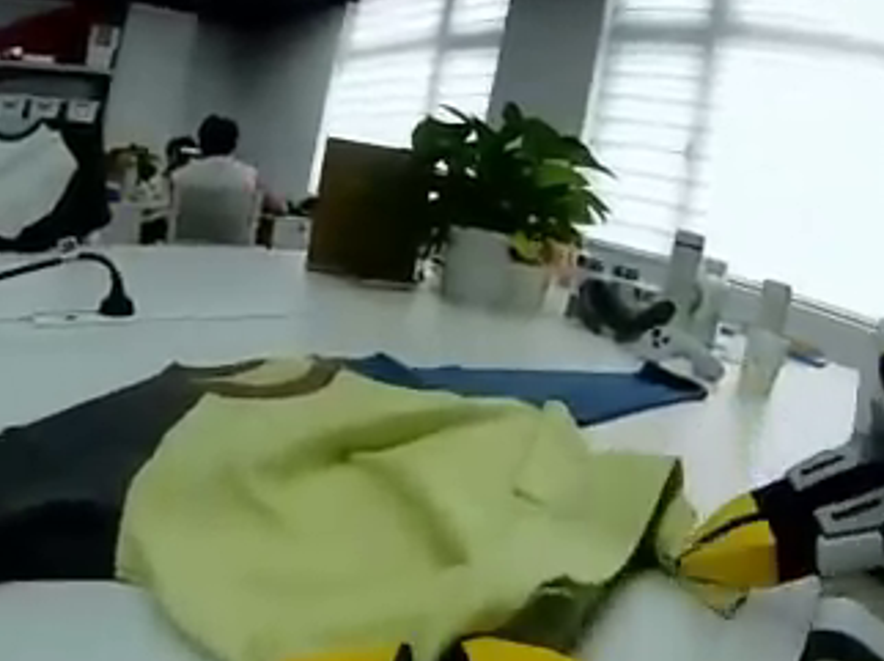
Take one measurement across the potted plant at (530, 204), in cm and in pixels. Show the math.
Actual size ≈ 30.8 cm
Endpoints: (426, 213), (598, 199)
Apparent size = √((598 - 426)² + (213 - 199)²) = 173 px
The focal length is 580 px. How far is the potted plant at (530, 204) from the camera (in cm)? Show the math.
Distance from the camera = focal length · actual size / apparent size = 580 · 30.8 / 173 = 103.3 cm
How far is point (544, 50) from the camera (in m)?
2.654
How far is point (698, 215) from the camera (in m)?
2.268
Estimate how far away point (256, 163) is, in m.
4.777
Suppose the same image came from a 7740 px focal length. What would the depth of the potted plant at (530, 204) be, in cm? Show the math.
Distance from the camera = focal length · actual size / apparent size = 7740 · 30.8 / 173 = 1378.0 cm
